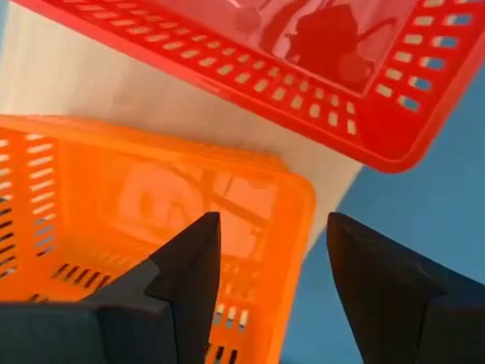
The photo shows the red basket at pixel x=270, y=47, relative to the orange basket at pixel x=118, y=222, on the right.
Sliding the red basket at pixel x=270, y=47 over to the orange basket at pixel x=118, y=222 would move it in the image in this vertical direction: down.
